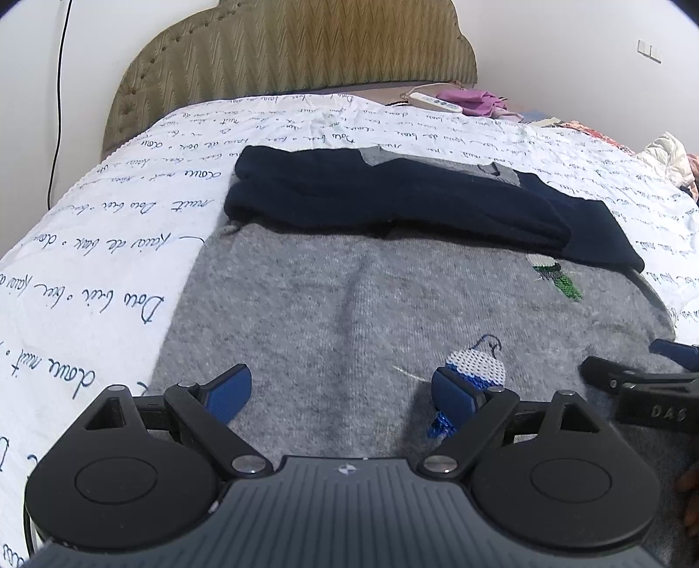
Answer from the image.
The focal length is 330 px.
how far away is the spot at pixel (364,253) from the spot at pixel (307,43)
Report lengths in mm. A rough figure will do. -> Roughly 1024 mm.
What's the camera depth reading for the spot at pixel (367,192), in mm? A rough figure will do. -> Depth: 272 mm.
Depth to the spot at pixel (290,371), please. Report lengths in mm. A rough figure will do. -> Looks like 161 mm.
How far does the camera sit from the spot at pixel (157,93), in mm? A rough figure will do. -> Its depth is about 629 mm.
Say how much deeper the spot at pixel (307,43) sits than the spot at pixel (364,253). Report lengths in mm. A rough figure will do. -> I'd say 621 mm.
